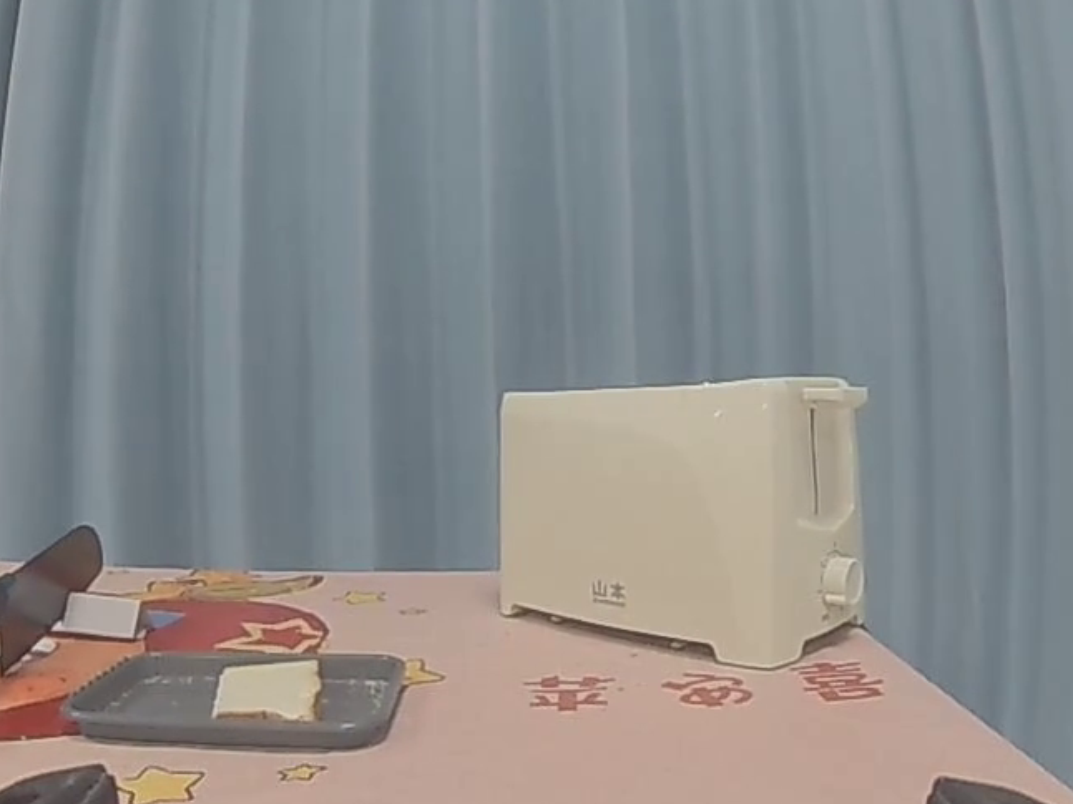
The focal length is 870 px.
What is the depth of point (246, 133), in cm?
129.9
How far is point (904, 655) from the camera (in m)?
1.227
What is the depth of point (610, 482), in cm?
53.2
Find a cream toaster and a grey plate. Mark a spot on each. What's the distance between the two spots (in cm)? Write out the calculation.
Cream toaster: at (700, 510), depth ≈ 48.5 cm
Grey plate: at (135, 705), depth ≈ 40.0 cm
Difference across the image ≈ 30.9 cm
Depth difference = 48.5 - 40.0 = 8.5 cm
Distance = sqrt(difference across the image^2 + depth difference^2) = sqrt(30.9^2 + 8.5^2) = 32.0 cm
